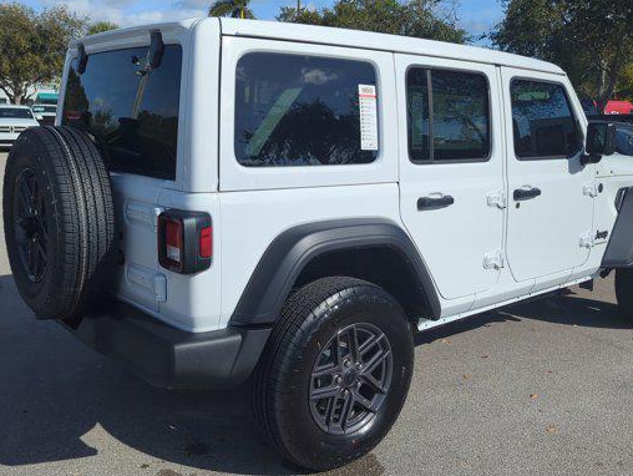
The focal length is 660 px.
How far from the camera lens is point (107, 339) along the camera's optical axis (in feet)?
9.82

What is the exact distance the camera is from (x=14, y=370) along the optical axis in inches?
167

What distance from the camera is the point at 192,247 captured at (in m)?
2.59

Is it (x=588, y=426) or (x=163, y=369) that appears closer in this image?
(x=163, y=369)

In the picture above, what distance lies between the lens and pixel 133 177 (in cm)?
298

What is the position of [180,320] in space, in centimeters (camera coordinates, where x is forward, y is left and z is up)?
(278, 57, -35)

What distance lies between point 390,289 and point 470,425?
869mm

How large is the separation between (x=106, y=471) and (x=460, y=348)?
8.44 feet

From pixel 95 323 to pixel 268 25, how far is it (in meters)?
1.56

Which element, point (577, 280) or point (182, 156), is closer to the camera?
point (182, 156)

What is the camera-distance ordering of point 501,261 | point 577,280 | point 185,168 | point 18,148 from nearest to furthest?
point 185,168 → point 18,148 → point 501,261 → point 577,280

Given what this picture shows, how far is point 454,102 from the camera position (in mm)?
3532

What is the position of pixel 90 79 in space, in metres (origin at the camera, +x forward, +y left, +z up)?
(3.58, 1.23, 0.87)

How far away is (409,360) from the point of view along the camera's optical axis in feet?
10.8

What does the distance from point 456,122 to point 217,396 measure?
211 centimetres

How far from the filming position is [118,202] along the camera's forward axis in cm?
302

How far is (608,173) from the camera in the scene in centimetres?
460

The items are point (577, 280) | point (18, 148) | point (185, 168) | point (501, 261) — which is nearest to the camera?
point (185, 168)

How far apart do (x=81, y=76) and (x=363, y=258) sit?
188 centimetres

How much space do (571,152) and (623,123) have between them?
8.62m

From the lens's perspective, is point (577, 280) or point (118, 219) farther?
point (577, 280)

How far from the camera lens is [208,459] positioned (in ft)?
10.7

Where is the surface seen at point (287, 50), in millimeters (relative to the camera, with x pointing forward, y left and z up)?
(2845, 128, 820)
